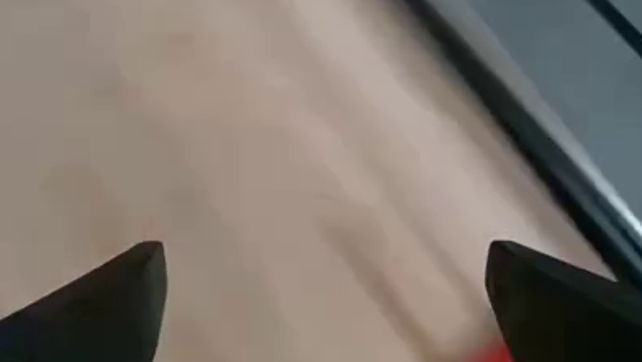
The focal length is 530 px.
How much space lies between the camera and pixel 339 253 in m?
0.31

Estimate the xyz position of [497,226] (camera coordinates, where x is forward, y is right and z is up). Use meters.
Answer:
(0.341, 0.109, -0.028)

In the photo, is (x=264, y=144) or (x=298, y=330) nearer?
(x=298, y=330)

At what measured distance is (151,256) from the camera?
3.84 inches

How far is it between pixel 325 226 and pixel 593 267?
0.564ft

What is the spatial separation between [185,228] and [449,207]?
0.16m

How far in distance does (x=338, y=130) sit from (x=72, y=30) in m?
0.18

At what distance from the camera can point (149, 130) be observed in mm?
316

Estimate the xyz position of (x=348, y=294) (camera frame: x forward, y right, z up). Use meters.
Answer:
(0.305, 0.015, -0.064)

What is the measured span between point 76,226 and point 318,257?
0.450ft

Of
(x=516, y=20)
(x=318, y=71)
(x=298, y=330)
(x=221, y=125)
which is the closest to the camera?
(x=298, y=330)

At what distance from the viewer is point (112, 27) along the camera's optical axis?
335 mm

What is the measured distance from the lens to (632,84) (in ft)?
5.30

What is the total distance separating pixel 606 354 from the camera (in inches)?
3.02

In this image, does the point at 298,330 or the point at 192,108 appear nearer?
the point at 298,330

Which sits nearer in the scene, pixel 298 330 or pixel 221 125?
pixel 298 330

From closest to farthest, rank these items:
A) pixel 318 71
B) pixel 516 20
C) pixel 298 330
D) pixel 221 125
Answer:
pixel 298 330 < pixel 221 125 < pixel 318 71 < pixel 516 20

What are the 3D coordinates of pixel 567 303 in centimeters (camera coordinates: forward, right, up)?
(8.5, 3.8, -1.9)

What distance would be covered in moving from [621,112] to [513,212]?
4.713ft

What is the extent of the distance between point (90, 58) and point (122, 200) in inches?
3.87

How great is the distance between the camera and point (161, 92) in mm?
326

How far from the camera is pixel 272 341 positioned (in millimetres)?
287

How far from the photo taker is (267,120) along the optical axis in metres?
0.34
